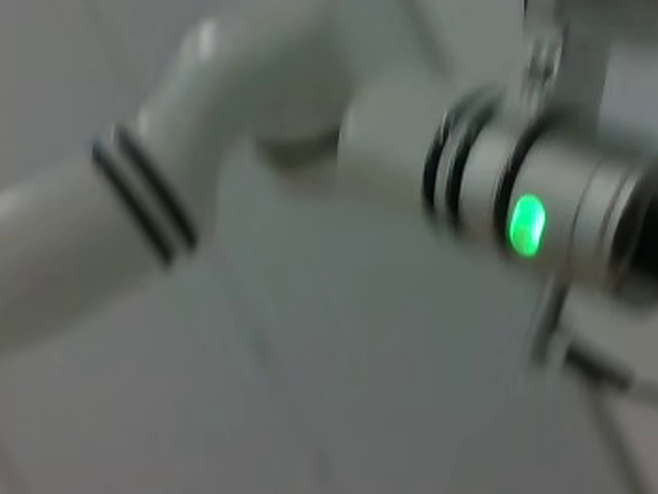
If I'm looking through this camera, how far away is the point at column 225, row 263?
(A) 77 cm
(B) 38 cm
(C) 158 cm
(C) 158 cm
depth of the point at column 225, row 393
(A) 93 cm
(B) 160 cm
(B) 160 cm
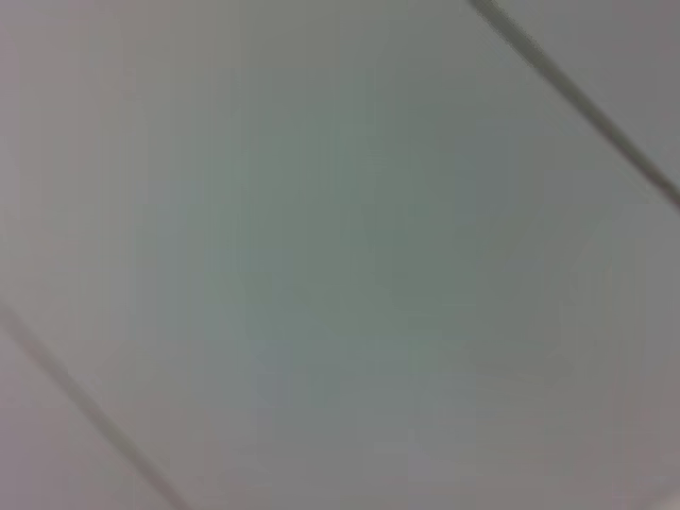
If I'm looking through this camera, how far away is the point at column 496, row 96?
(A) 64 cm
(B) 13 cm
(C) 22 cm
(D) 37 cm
(D) 37 cm
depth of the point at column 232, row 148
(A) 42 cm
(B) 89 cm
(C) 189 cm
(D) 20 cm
(A) 42 cm
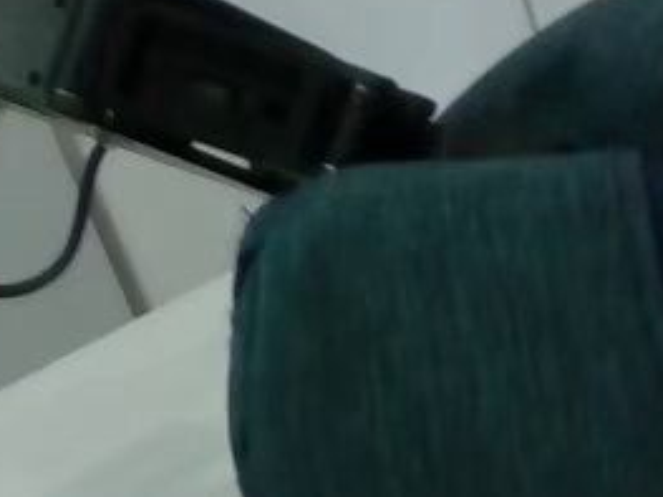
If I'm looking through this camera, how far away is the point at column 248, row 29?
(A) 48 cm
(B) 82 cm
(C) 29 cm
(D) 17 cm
(C) 29 cm
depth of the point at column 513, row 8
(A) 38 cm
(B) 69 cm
(B) 69 cm
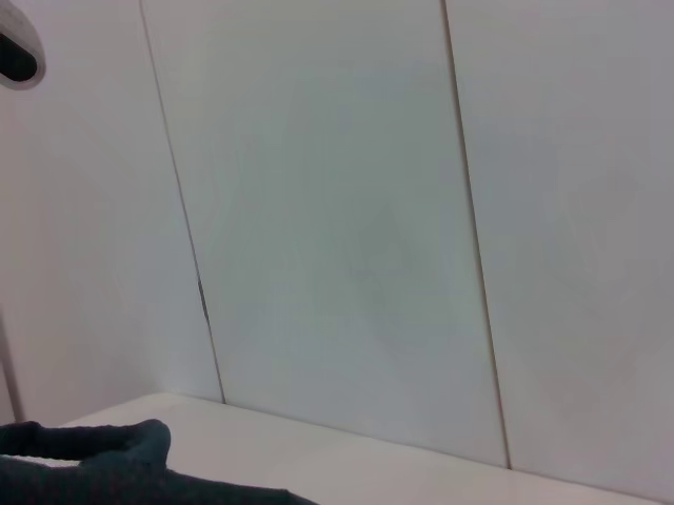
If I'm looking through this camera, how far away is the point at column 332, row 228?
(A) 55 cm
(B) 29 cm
(A) 55 cm
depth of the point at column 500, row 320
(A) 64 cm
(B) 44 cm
(B) 44 cm
